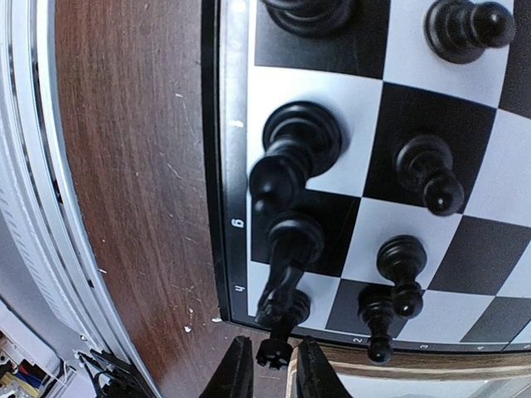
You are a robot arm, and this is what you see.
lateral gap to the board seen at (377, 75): 23 mm to the right
